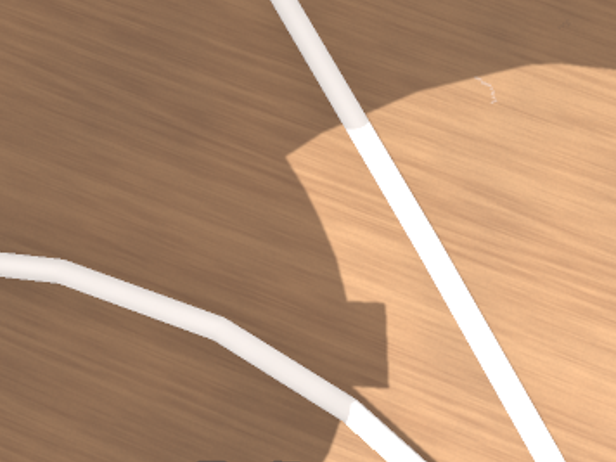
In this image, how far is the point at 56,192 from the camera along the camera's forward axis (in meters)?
0.199

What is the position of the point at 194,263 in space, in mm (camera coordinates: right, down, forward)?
(-32, 9, 194)

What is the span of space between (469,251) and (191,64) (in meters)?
0.097

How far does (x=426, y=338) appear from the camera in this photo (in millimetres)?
188

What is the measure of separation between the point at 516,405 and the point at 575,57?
0.100m

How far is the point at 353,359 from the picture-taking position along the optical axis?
18.8cm

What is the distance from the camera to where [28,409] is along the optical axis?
0.190 metres

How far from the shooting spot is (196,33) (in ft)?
0.671

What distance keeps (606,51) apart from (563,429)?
0.107m

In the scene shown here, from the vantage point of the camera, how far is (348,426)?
0.610ft

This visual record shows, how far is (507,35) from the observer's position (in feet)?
0.656

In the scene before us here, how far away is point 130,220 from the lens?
19.7 centimetres

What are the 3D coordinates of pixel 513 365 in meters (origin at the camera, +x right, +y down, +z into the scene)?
(0.055, 0.036, 0.186)

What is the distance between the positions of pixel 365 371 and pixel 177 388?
5.1 cm

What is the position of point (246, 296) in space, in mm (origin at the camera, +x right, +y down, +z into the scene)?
(-17, 18, 192)

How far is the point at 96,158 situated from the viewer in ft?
0.657
